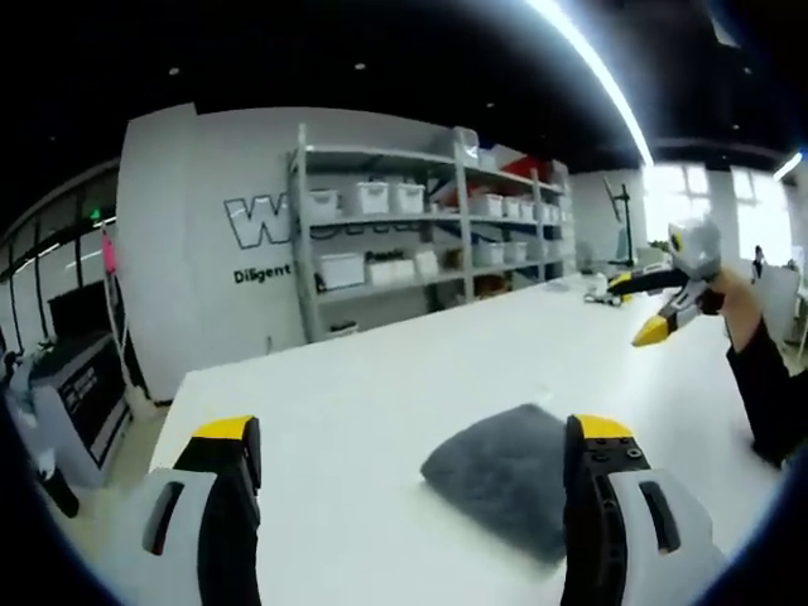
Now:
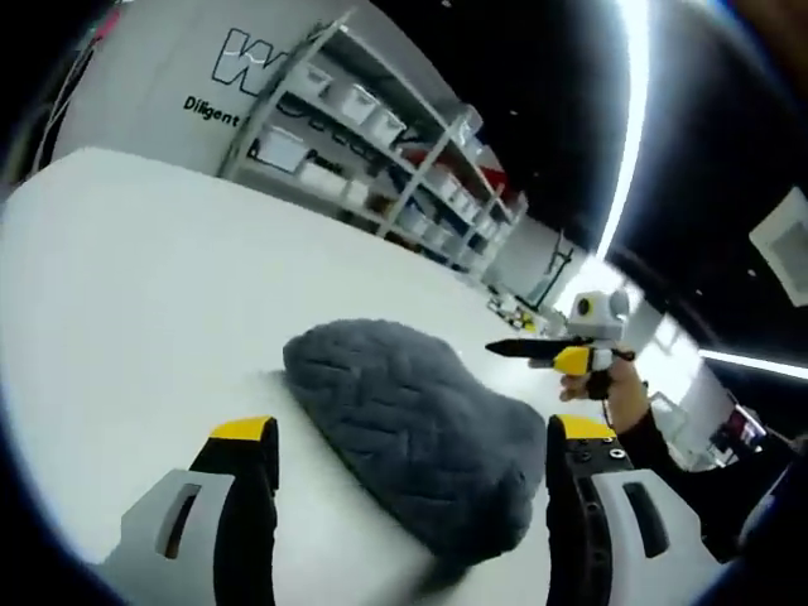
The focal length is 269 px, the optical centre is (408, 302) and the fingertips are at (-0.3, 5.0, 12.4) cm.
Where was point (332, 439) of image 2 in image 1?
[469, 512]
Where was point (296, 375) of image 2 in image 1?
[433, 485]
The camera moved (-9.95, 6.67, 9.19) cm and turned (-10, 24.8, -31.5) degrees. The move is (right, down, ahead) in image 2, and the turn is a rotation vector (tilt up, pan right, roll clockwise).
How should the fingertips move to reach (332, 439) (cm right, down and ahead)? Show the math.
In image 1: (469, 512)
Lens distortion: too large to triangulate
Depth by eye ≈ 14.2 cm
Right of the camera ≈ -4.6 cm
Down from the camera ≈ 8.3 cm
Offset = (right, down, depth) - fingertips = (-4.6, 8.3, 14.2) - (-0.3, 5.0, 12.4) = (-4.3, 3.3, 1.8) cm
Is that point where the fingertips would close? no
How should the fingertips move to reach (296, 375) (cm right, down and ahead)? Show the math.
In image 1: (433, 485)
Lens distortion: too large to triangulate
Depth by eye ≈ 15.7 cm
Right of the camera ≈ -7.2 cm
Down from the camera ≈ 4.7 cm
Offset = (right, down, depth) - fingertips = (-7.2, 4.7, 15.7) - (-0.3, 5.0, 12.4) = (-6.9, -0.3, 3.3) cm
Is that point where the fingertips would close? no
